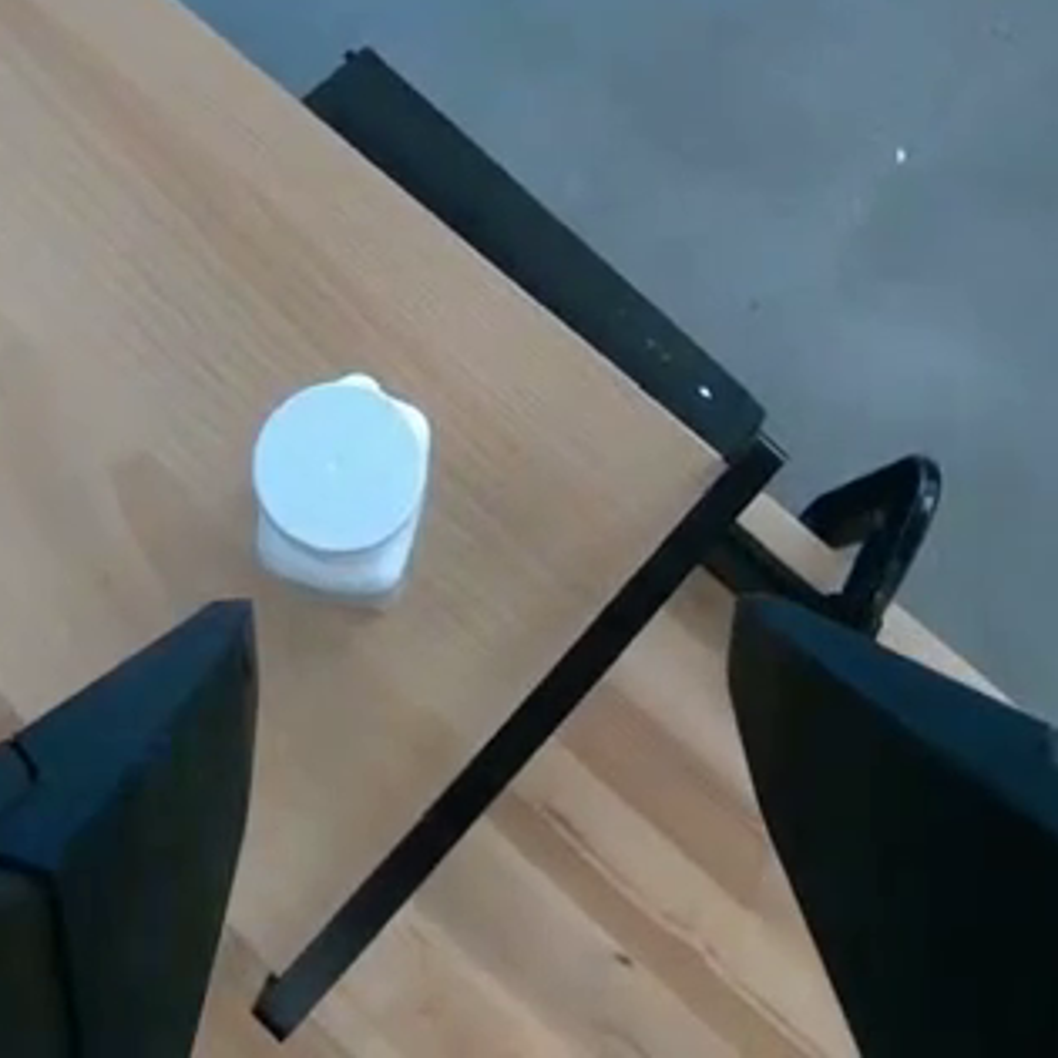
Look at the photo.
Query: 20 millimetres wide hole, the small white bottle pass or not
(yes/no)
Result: no
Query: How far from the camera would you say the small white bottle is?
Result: 244 millimetres or so.
